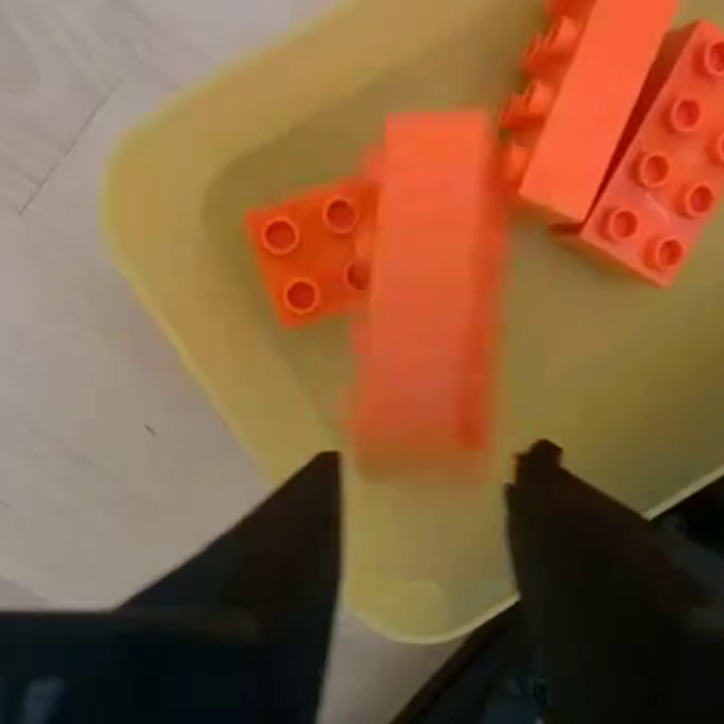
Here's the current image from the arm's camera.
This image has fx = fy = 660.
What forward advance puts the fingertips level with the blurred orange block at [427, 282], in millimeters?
31 millimeters
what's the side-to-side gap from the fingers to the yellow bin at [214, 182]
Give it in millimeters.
52 millimeters left
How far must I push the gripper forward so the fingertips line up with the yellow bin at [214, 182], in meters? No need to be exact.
0.09 meters
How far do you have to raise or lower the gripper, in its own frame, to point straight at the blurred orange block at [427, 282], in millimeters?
26 millimeters up
